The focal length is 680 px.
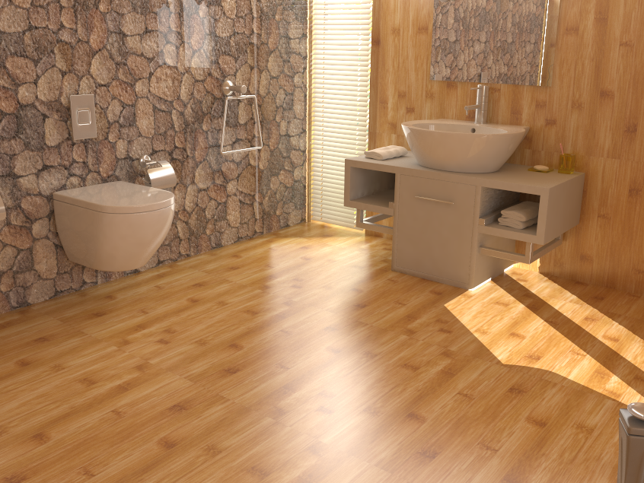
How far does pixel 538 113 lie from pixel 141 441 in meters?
2.51

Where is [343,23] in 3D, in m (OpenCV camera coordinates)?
(0.13, -1.32, 4.07)

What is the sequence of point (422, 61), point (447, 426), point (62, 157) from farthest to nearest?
1. point (422, 61)
2. point (62, 157)
3. point (447, 426)

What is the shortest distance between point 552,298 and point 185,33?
2272 millimetres

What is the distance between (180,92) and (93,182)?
2.23ft

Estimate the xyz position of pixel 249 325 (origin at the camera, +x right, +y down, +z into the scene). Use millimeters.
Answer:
(-313, 363, 2916)

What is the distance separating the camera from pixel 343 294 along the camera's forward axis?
3285mm

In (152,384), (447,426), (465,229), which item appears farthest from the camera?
(465,229)

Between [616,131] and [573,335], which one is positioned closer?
[573,335]

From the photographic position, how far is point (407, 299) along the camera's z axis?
324 centimetres

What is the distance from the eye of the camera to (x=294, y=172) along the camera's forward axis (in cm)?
436

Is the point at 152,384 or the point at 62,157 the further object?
the point at 62,157

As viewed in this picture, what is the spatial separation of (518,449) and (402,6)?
263 centimetres

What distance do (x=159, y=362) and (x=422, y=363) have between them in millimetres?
1002

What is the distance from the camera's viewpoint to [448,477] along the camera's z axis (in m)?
1.92

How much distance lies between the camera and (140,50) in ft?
10.7

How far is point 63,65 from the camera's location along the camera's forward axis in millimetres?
2972

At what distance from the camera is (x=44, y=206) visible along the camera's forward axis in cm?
303

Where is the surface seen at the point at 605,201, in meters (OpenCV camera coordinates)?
(1.41, -0.20, 3.34)

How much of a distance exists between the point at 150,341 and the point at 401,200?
1.47 m

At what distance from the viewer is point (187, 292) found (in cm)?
329

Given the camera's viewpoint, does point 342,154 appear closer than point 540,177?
No

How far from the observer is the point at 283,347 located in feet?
8.90
